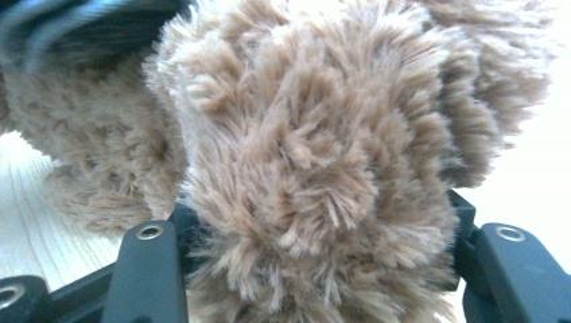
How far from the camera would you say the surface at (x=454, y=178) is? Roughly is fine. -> around 7 cm
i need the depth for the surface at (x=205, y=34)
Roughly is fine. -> around 7 cm
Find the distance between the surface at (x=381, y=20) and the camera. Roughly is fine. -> around 6 cm
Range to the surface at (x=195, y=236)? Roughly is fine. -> around 7 cm
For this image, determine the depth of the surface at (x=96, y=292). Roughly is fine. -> around 6 cm
